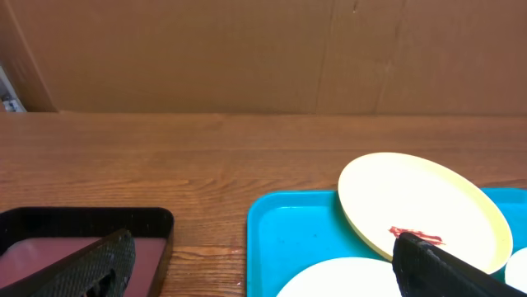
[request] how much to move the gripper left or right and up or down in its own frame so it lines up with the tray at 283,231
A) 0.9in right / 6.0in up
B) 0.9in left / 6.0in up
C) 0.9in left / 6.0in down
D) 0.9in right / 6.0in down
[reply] D
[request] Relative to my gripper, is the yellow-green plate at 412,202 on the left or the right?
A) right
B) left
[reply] A
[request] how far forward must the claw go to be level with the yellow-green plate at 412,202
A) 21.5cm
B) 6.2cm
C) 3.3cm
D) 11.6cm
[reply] A
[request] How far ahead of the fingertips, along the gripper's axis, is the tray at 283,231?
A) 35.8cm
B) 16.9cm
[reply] B
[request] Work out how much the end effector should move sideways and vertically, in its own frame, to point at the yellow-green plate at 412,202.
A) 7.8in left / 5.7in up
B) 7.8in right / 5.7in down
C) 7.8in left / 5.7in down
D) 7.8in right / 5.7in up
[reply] B
